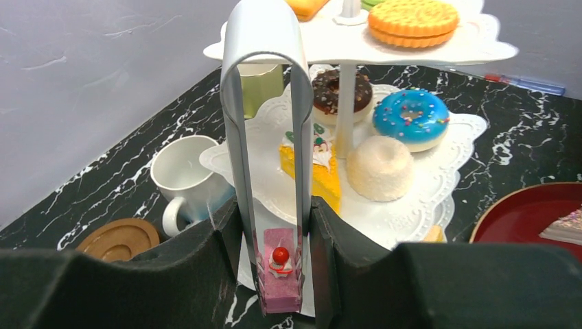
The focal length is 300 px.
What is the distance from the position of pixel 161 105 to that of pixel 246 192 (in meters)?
0.605

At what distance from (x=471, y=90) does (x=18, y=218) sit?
76.2 cm

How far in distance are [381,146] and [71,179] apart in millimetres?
498

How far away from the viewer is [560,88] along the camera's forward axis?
0.495m

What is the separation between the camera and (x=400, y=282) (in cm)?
3.7

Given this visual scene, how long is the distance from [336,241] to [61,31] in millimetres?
563

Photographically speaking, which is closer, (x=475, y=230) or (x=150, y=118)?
(x=475, y=230)

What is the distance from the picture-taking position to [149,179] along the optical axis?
18.24 inches

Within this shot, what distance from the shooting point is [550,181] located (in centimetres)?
38.6

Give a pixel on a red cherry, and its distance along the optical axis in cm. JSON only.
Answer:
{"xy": [281, 255], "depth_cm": 12.8}

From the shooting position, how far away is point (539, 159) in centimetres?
41.1

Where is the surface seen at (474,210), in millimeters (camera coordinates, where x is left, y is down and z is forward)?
(-231, 54, 372)

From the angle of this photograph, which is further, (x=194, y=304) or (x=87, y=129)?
(x=87, y=129)

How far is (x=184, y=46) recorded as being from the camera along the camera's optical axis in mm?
632

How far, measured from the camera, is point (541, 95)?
1.626ft

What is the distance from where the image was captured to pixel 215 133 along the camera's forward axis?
20.32 inches

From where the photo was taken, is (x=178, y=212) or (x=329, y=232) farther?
(x=178, y=212)

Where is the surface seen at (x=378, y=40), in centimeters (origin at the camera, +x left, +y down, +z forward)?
(-4.9, -7.1, 16.7)
